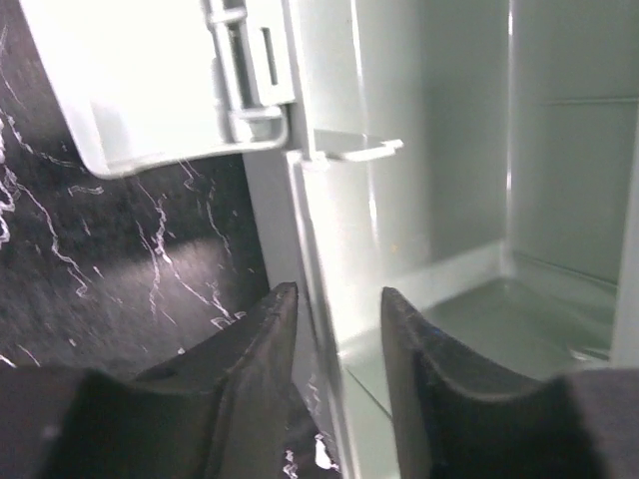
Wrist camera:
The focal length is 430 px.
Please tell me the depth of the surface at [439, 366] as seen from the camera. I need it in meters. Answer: Its depth is about 0.076 meters.
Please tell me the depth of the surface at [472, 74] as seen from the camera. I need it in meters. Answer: Its depth is about 0.268 meters.
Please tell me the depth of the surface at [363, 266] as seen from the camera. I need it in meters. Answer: Its depth is about 0.269 meters.
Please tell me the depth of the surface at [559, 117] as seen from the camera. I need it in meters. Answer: Its depth is about 0.263 meters.
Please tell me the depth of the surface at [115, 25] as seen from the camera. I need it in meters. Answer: Its depth is about 0.104 meters.
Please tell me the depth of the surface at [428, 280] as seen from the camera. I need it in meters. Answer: Its depth is about 0.294 meters.
